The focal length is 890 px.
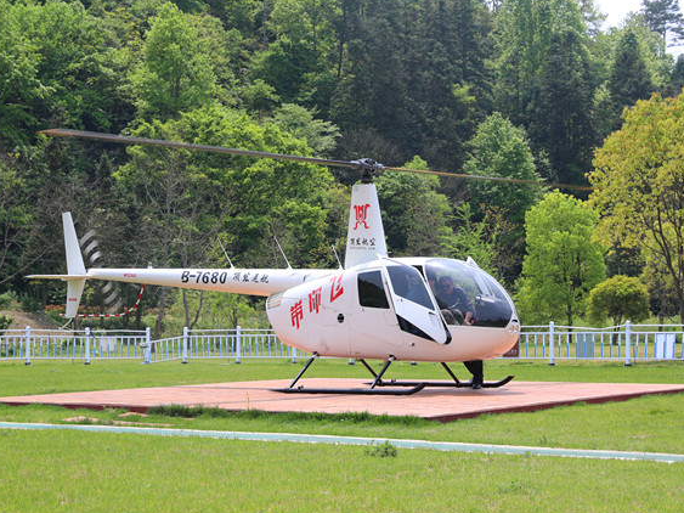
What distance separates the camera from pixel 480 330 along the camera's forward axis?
50.0 ft

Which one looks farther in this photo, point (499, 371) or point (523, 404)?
point (499, 371)

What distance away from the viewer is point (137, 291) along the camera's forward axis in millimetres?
50489

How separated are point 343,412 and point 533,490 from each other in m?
5.75

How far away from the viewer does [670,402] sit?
45.0 ft

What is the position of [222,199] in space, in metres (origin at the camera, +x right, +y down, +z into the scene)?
(-6.76, -3.21, 50.56)

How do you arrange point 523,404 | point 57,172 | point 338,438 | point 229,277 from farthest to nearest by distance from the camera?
point 57,172 → point 229,277 → point 523,404 → point 338,438

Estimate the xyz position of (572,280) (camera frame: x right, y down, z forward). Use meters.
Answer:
(12.55, 1.29, 48.13)

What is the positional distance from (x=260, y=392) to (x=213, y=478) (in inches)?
349

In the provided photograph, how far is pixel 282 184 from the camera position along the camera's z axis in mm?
53433

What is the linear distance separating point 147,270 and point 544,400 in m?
10.2

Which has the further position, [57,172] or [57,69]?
[57,69]

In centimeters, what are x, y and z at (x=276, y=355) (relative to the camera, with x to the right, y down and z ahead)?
(-209, 315, 2835)

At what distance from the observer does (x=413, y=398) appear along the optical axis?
15.1 m

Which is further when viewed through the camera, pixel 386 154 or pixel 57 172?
pixel 386 154

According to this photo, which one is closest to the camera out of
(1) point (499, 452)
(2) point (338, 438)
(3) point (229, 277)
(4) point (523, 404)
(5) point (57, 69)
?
(1) point (499, 452)

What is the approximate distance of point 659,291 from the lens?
2045 inches

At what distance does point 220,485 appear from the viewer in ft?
25.0

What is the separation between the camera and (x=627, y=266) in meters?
56.8

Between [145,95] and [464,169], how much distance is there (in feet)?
83.7

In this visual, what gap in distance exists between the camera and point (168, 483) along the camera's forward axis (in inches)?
306

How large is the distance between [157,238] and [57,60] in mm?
26296

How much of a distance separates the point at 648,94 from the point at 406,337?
7015 centimetres
